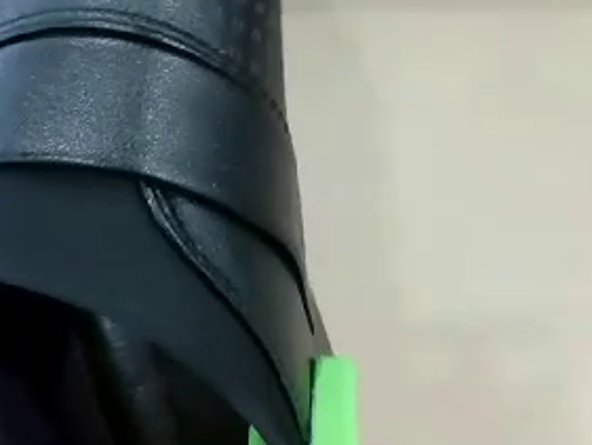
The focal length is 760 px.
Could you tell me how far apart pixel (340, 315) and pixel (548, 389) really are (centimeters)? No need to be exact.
13 cm
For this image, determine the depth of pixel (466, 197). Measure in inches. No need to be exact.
17 in
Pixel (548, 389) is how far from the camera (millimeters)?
415 mm
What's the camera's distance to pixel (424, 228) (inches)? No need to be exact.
17 in
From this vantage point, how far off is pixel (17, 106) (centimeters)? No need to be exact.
11 cm
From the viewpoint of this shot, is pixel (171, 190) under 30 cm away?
yes
